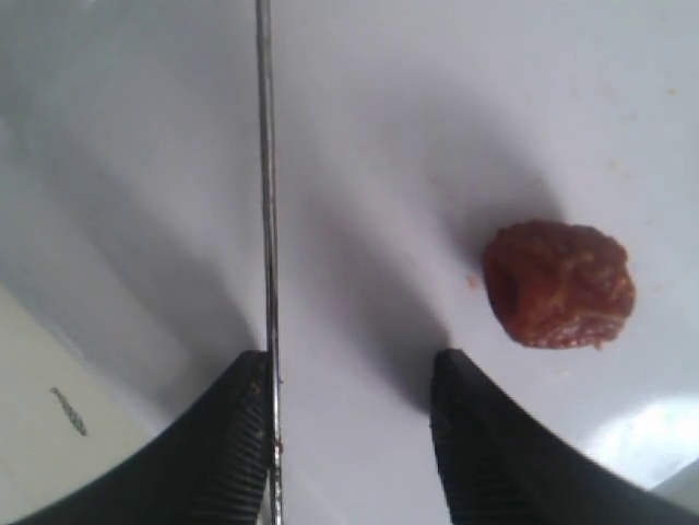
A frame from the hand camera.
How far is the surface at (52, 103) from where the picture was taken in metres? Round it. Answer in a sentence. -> Measured from the camera, the surface at (52, 103) is 0.11 m away.
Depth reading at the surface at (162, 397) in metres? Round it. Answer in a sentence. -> The range from the camera to the surface at (162, 397) is 0.12 m.
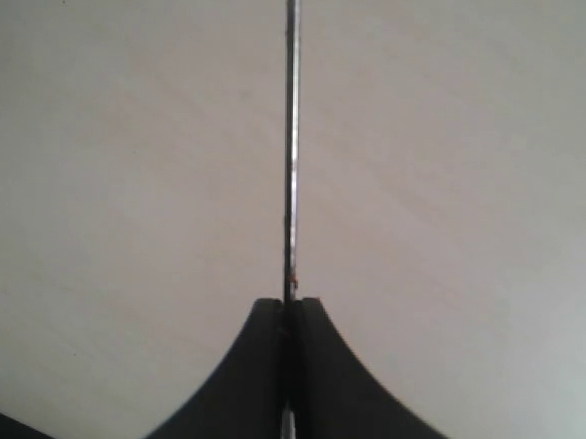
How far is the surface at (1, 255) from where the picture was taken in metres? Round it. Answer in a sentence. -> Measured from the camera, the surface at (1, 255) is 0.25 m away.
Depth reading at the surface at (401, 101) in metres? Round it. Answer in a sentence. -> The range from the camera to the surface at (401, 101) is 0.25 m.
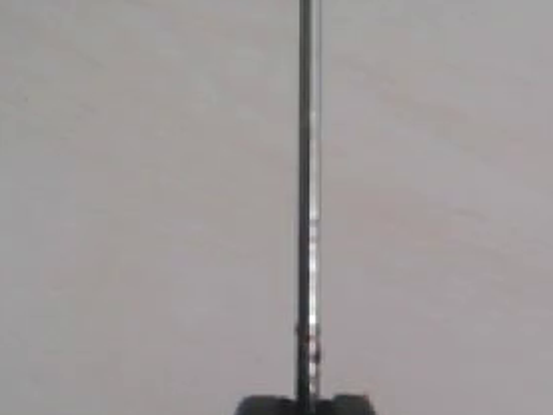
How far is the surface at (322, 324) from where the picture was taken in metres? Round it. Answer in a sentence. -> Measured from the camera, the surface at (322, 324) is 0.27 m away.
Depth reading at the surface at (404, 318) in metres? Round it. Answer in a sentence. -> The range from the camera to the surface at (404, 318) is 0.27 m.
